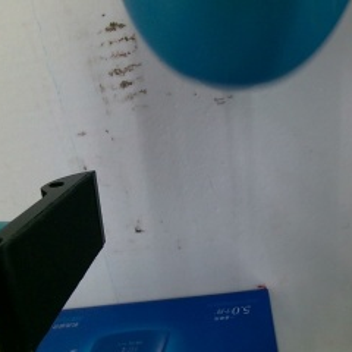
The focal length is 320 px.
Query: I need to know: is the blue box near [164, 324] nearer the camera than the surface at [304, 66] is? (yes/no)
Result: no
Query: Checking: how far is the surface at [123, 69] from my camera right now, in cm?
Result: 27.7 centimetres
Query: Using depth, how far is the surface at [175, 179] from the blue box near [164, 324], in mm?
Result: 136 millimetres
